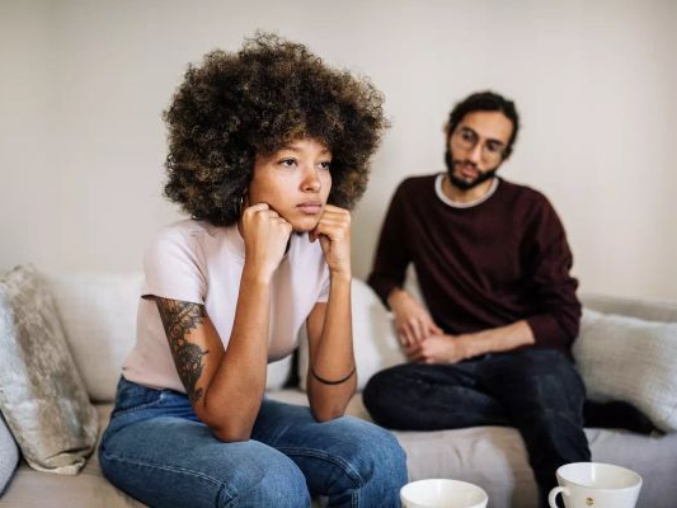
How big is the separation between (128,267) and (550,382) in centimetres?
142

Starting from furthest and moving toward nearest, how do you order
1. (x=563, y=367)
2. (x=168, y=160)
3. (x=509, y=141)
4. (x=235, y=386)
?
(x=509, y=141), (x=563, y=367), (x=168, y=160), (x=235, y=386)

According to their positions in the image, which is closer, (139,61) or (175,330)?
(175,330)

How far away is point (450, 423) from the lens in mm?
1750

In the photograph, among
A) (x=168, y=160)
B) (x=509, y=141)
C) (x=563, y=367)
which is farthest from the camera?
(x=509, y=141)

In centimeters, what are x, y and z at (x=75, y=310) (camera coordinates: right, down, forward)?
(-72, 15, 194)

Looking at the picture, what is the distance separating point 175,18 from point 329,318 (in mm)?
1478

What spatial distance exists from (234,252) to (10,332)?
0.52 meters

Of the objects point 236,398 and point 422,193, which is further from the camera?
point 422,193

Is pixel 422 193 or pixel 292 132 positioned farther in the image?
pixel 422 193

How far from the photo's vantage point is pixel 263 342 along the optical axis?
117 cm

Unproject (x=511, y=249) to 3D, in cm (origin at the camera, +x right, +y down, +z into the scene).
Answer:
(51, -1, 209)

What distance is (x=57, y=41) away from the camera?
2.29m

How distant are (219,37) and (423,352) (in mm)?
1262

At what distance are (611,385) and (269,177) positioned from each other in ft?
3.70

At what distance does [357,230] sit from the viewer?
2568mm

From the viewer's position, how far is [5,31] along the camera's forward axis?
226 cm

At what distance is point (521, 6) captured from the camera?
2.54m

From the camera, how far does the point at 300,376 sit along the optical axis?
6.87 feet

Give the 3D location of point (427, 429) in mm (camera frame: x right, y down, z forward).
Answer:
(218, 432, 1751)

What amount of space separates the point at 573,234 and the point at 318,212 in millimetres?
1576

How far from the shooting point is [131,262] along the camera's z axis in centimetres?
240

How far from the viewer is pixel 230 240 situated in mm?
1328
